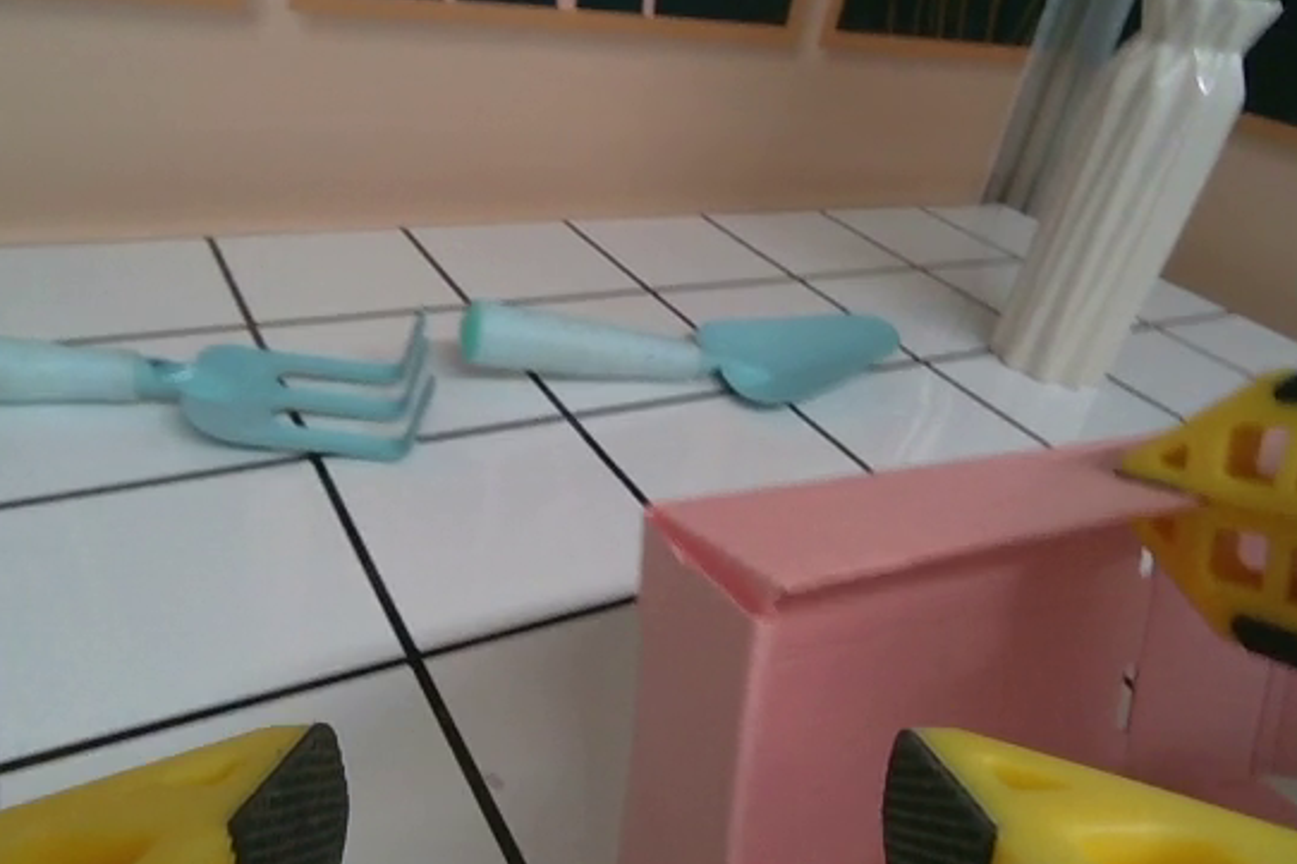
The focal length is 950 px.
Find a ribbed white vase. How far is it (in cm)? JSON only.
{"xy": [1161, 108], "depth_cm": 40.2}
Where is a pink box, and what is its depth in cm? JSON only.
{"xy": [1044, 594], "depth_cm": 21.0}
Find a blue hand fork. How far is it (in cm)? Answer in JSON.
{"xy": [240, 396], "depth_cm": 34.0}
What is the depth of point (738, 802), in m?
0.138
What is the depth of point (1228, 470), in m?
0.173
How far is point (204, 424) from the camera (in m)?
0.316
